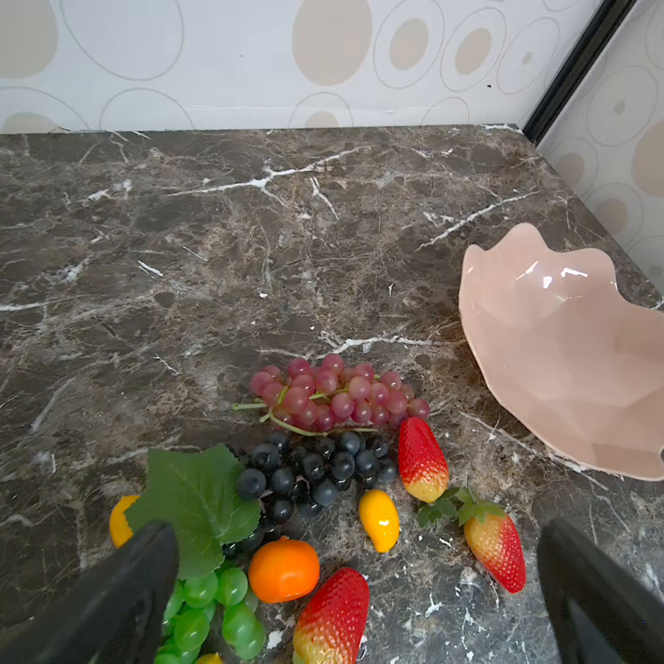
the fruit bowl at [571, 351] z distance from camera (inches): 16.3
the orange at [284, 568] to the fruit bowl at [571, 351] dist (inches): 14.2
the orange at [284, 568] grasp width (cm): 4.3
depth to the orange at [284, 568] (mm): 227
